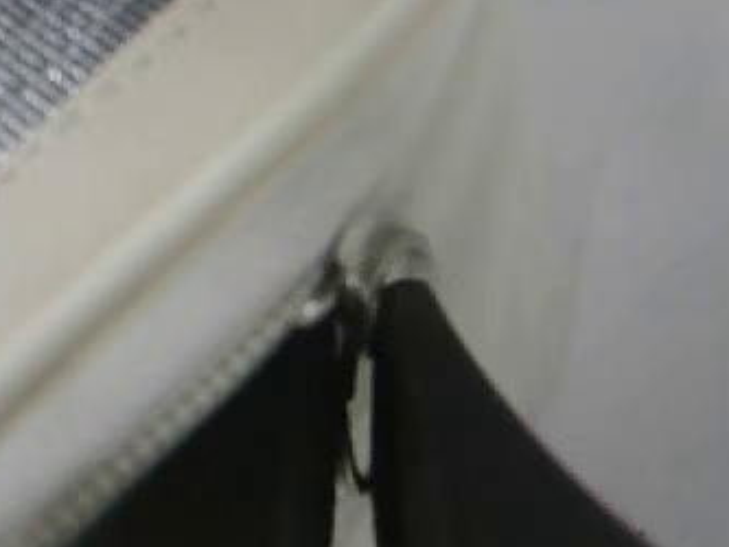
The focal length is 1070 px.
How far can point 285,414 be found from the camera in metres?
0.091

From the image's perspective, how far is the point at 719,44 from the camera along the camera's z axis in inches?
9.26

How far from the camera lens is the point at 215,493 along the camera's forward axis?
0.081m

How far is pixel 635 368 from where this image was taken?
0.218m

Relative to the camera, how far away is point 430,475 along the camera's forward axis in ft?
0.273

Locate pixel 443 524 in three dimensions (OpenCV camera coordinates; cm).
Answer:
(0.5, 1.7, 7.7)

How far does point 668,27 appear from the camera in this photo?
239 mm

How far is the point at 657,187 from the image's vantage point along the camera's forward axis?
228 mm

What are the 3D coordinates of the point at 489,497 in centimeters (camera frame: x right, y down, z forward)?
(0.9, 1.6, 8.0)

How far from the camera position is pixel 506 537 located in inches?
2.94

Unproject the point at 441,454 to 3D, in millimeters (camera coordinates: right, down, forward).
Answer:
(6, 14, 85)

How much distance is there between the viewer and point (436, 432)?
0.290 feet
